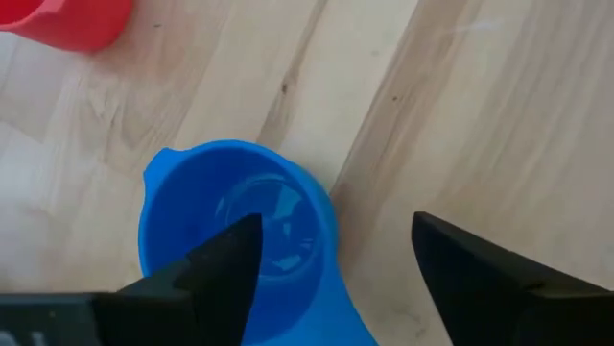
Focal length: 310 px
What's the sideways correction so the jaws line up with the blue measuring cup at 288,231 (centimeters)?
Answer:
That's 2.1 cm left.
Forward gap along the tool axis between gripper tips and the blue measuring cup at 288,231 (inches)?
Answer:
Close to 1.4 in.
